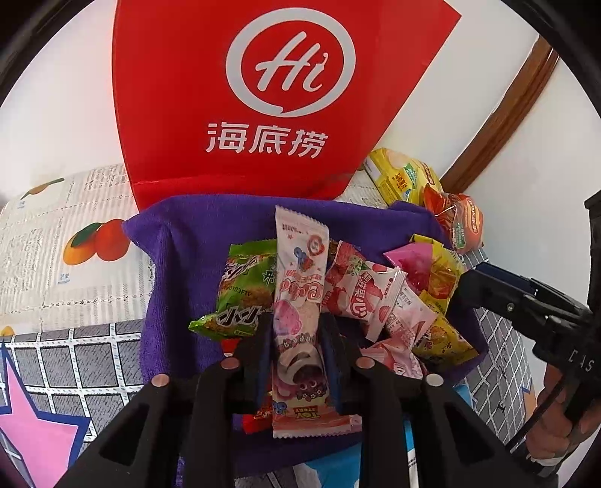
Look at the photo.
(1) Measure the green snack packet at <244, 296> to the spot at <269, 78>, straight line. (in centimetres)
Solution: about 13.8 centimeters
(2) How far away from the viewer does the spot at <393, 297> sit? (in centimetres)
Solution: about 19.6 centimeters
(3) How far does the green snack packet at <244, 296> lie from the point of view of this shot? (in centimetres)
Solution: about 13.4 centimeters
